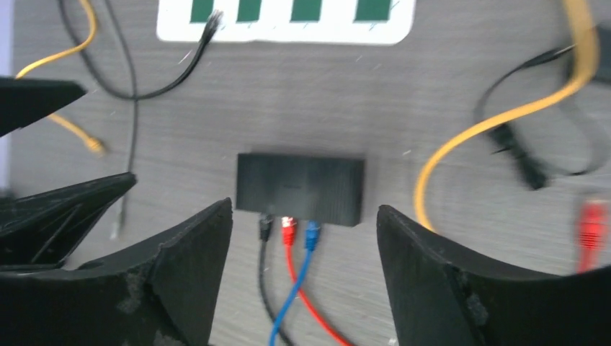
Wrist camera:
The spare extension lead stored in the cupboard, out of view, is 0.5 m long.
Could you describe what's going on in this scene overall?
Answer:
A gripper's dark fingers reach over a greyish tabletop with a small black box that has black, red and blue cables plugged into its side. Other cables in yellow, black and grey lie around it, and part of a white board with green rectangles shows at the top. The right side of the view is blurry, with a red connector and some black cable pieces.
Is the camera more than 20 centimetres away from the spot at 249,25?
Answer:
Yes
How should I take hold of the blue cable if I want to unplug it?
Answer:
By its plug, not the cord
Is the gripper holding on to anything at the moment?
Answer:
No, it looks empty
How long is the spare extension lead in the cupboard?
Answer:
The spare extension lead is 0.5 m long.
